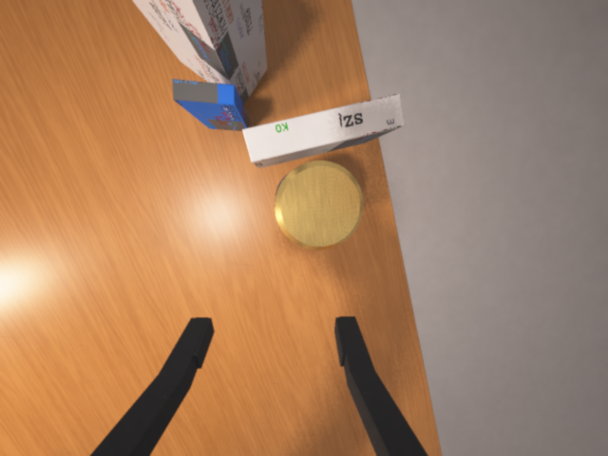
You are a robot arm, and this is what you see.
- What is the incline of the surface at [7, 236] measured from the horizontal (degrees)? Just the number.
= 0
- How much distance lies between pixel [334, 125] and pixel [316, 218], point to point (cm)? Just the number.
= 8
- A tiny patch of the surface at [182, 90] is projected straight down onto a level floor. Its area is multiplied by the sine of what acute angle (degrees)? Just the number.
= 90
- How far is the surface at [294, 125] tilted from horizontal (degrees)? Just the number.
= 0
